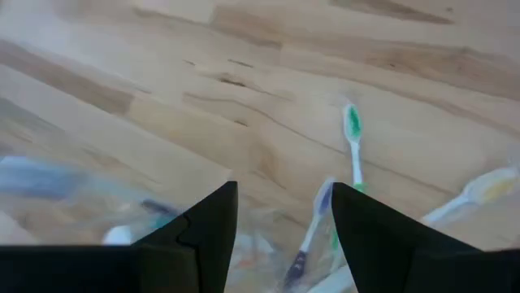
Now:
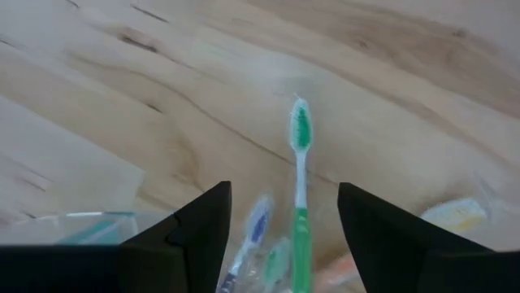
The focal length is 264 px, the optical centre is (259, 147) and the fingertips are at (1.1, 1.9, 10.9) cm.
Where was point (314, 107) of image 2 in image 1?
[360, 110]
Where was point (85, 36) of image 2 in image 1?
[196, 81]
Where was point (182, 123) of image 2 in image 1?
[261, 132]
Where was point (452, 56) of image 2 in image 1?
[463, 66]
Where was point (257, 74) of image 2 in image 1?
[316, 93]
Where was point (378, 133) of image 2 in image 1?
[414, 124]
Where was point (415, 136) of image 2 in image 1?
[446, 124]
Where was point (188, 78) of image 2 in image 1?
[266, 101]
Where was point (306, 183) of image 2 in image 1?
[360, 165]
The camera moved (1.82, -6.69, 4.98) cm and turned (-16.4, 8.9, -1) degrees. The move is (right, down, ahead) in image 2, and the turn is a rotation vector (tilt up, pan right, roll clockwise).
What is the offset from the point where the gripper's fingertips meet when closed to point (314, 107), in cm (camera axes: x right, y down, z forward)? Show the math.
In image 1: (360, 110)
Lens distortion: small
With the camera's turn undone = (360, 110) rotated by (16.4, -8.9, 1) degrees = (323, 33)
Disparity in y = 33 - 107 = -74 px
Pixels from centre = 33 - 147 = -114 px
Depth = (focal length * move down - pixels from centre * move ahead) / disparity = (264 * (-6.69) - (-114) * 4.98) / (-74) = (-1766.16 - (-567.72)) / (-74) = -1198.44 / (-74) = 16.2 cm
Right of the camera = (x - centre x) * depth / focal length = (314 - 259) * 16.2 / 264 = 3.4 cm
Down from the camera = (y - centre y) * depth / focal length = (107 - 147) * 16.2 / 264 = -2.5 cm
Offset = (right, down, depth) - fingertips = (3.4, -2.5, 16.2) - (1.1, 1.9, 10.9) = (2.3, -4.4, 5.3) cm
Between the fingers? no
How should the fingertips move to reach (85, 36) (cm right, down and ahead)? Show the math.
In image 1: (196, 81)
Lens distortion: small
With the camera's turn undone = (196, 81) rotated by (16.4, -8.9, 1) degrees = (141, -17)
Disparity in x = 141 - 85 = 56 px
Pixels from centre = 141 - 259 = -118 px
Depth = (focal length * move right - pixels from centre * move ahead) / disparity = (264 * 1.82 - (-118) * 4.98) / 56 = (480.48 - (-587.64)) / 56 = 1068.12 / 56 = 19.1 cm
Right of the camera: about -12.8 cm
Down from the camera: about -8.1 cm
Offset = (right, down, depth) - fingertips = (-12.8, -8.1, 19.1) - (1.1, 1.9, 10.9) = (-13.9, -10.0, 8.2) cm
Between the fingers? no
